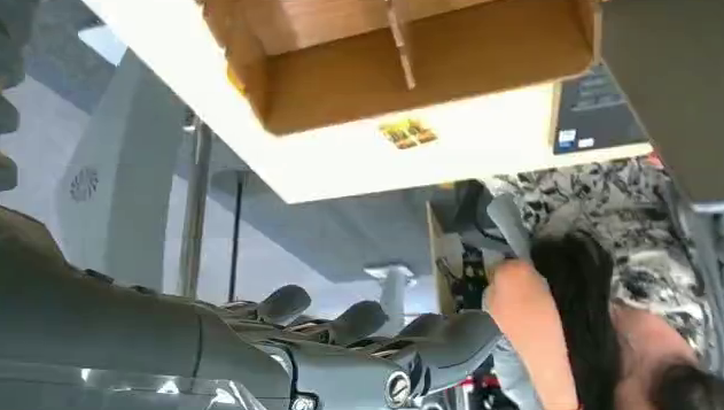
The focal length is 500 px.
> So how far away from us is the surface at (666, 146) in this picture (inches)? Number only.
9.8
> What distance separates the surface at (87, 39) from the camera (inches)? Number only.
53.9
> What's the straight distance from the surface at (419, 15) over to the surface at (345, 217) (inches)? Number only.
92.2
